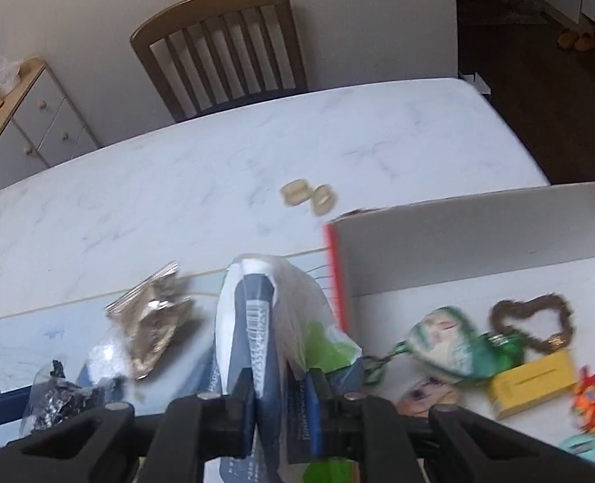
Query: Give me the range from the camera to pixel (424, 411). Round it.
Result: I'd say 11 inches.
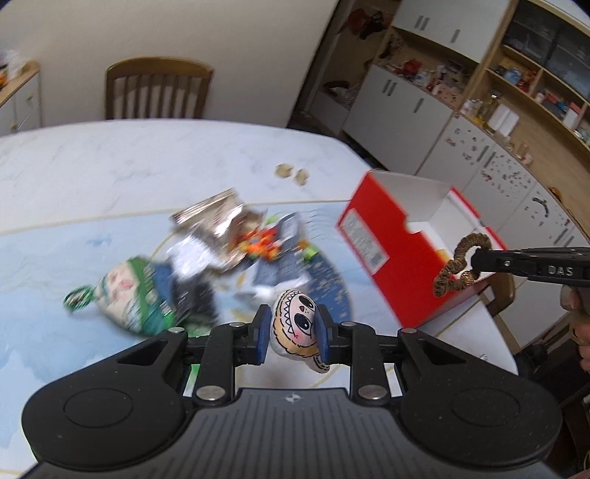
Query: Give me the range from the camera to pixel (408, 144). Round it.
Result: I'd say 83 inches.
